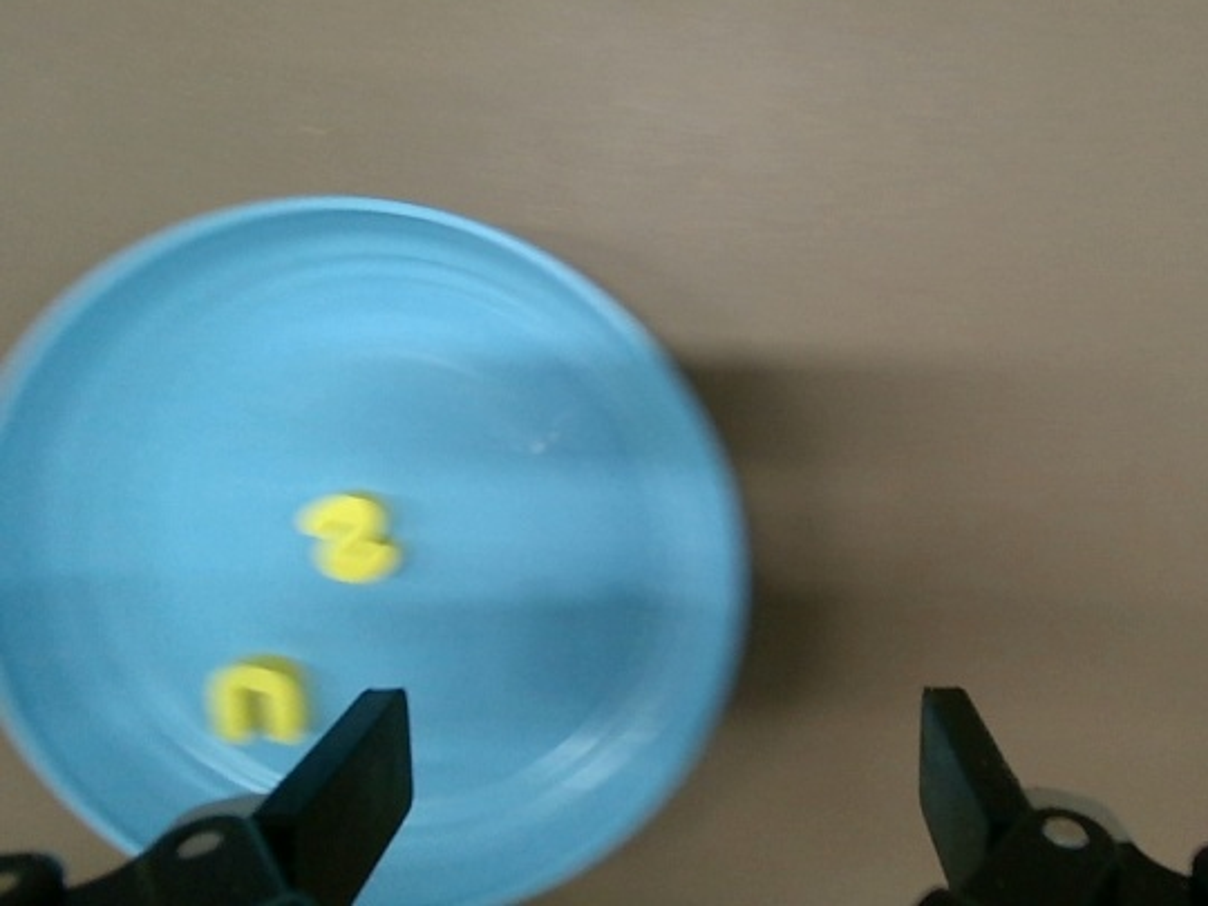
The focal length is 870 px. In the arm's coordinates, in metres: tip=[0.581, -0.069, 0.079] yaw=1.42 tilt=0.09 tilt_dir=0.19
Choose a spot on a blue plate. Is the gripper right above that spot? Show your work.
Blue plate: pixel (276, 359)
Going straight down, the gripper lands at: (677, 561)
Offset right in the picture ≈ -0.106 m
Offset up in the picture ≈ 0.058 m
Picture right, in the arm's axes = (cos(yaw), sin(yaw)) = (cos(1.42), sin(1.42)) = (0.150, 0.989)
Picture up, in the arm's axes = (-sin(yaw), cos(yaw)) = (-0.989, 0.150)
Move = offset right * picture right + offset up * picture up = -0.106 * (0.150, 0.989) + 0.058 * (-0.989, 0.150) = (-0.073, -0.096) m
Target = tip + move = (0.581, -0.069) + (-0.073, -0.096) = (0.508, -0.165) m
Length of the move = sqrt((-0.073)^2 + (-0.096)^2) = 0.121 m
Lined up (within 0.02 m)? 0.121 >= 0.02, so no
